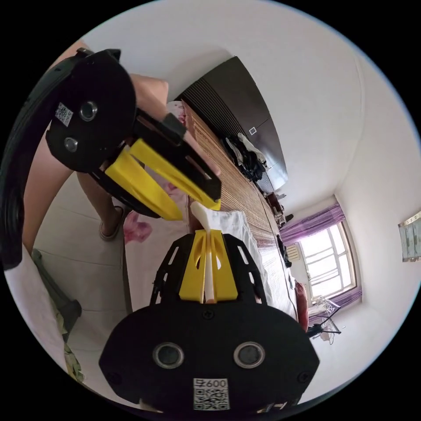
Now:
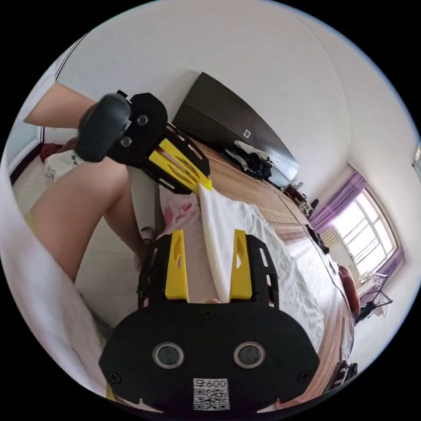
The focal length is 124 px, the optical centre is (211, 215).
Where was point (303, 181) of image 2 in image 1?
[286, 194]
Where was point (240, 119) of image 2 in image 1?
[251, 114]
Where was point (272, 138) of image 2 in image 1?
[274, 145]
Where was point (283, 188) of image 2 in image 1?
[266, 194]
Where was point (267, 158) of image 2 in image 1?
[263, 162]
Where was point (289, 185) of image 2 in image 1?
[272, 193]
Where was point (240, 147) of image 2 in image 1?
[241, 141]
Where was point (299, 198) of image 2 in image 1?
[277, 208]
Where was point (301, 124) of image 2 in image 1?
[306, 143]
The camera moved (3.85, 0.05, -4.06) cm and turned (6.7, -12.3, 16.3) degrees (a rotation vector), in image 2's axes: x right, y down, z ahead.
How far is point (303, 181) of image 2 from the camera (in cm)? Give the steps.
In image 1: (286, 194)
Lens distortion: too large to triangulate
Estimated depth ≈ 236.9 cm
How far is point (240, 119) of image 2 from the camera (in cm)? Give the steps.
In image 1: (251, 114)
Lens distortion: too large to triangulate
Estimated depth ≈ 113.4 cm
